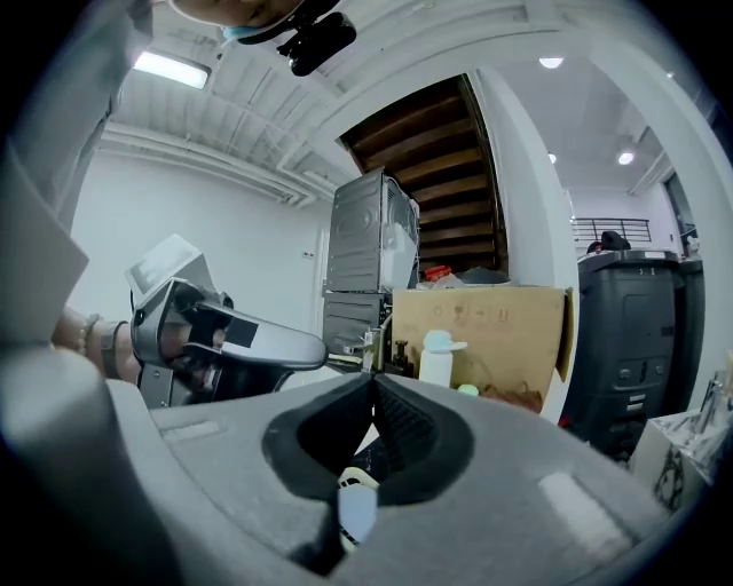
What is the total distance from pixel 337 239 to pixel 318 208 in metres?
2.22

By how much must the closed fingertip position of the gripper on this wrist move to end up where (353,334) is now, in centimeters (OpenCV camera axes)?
(-10.3, 24.8, 99.2)

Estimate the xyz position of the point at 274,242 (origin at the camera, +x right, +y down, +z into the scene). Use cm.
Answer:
(-147.8, -71.8, 242.4)

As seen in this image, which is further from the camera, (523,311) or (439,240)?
(439,240)

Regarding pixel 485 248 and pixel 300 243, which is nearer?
pixel 485 248

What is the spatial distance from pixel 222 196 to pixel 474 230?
3333 mm

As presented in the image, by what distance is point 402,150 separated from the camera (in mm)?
1489

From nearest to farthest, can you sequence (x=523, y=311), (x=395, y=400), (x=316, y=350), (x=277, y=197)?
(x=395, y=400) → (x=316, y=350) → (x=523, y=311) → (x=277, y=197)

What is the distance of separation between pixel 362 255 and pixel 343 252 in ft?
0.63

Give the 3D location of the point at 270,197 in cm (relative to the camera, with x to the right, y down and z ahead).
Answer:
(-155.9, -143.3, 231.7)

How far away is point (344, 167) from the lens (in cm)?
189.4

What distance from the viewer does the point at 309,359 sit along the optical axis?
11.5cm

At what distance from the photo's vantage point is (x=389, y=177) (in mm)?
1107

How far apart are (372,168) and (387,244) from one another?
4.318 feet

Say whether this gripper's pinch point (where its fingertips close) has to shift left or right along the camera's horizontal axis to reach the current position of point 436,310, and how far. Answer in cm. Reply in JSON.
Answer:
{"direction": "right", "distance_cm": 21.3}

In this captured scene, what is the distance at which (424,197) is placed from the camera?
1.83m

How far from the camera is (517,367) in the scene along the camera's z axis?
36.8 cm

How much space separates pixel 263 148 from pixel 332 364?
8.831 feet

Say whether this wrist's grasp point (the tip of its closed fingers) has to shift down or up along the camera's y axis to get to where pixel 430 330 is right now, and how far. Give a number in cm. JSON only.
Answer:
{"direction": "down", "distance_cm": 8.0}

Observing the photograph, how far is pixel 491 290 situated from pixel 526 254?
0.92 metres

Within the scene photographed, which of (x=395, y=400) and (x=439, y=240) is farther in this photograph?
(x=439, y=240)

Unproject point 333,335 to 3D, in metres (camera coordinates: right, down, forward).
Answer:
(-0.263, 0.343, 1.212)

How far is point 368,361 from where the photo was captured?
60.3 cm

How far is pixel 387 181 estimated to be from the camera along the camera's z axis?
1.09 m

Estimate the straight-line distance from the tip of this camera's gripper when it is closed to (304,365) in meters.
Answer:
0.04

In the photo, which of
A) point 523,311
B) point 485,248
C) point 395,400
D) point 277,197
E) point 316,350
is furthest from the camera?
point 277,197

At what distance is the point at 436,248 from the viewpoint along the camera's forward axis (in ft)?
7.89
